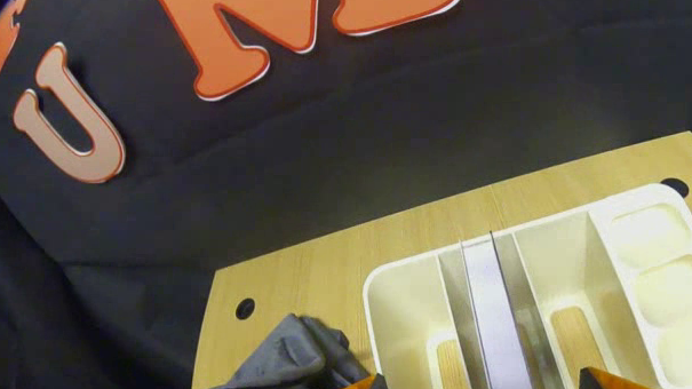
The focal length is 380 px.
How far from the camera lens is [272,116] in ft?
1.666

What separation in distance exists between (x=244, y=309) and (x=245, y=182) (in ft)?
0.953

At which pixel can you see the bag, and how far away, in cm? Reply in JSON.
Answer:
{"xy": [283, 358], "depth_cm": 46.9}

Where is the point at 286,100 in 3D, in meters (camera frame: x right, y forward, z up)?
(-0.088, 0.488, 0.145)

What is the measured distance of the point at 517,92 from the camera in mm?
453

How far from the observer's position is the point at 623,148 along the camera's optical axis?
0.514m

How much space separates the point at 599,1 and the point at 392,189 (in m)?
0.462

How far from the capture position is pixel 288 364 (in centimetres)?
45.3

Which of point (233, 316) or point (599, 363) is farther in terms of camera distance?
point (233, 316)

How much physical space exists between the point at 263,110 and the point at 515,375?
46.7 centimetres

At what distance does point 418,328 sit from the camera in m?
0.429

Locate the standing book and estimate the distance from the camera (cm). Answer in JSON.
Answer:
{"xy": [498, 331], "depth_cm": 21.0}

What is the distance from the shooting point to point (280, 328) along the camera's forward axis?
539 mm

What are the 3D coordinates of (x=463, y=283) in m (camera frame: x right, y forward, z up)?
(0.120, 0.357, -0.105)

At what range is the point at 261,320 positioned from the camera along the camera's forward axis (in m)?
0.642

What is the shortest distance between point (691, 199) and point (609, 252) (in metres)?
0.310

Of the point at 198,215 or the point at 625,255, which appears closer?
the point at 625,255

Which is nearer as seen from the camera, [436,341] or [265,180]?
[436,341]

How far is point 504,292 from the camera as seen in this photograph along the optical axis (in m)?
0.230
